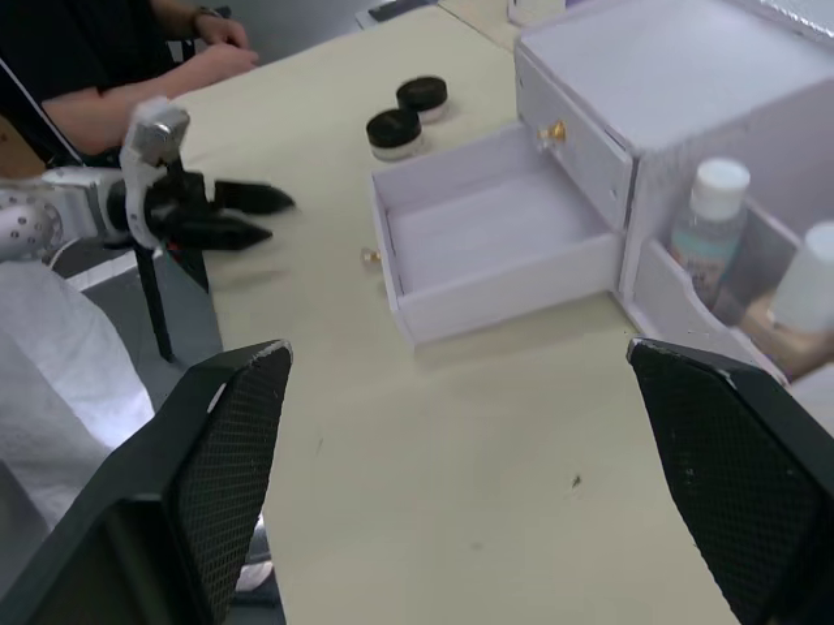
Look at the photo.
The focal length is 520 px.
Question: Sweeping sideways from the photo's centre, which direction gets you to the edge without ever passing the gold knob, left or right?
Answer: left

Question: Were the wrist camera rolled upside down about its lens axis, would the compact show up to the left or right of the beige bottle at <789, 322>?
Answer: right

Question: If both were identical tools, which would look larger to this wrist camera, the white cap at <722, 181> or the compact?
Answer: the white cap

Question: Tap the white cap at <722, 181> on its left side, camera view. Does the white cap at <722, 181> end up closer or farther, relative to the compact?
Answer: farther

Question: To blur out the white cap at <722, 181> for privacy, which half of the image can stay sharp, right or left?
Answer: left

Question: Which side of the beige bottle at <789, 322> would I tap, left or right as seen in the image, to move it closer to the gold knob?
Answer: right

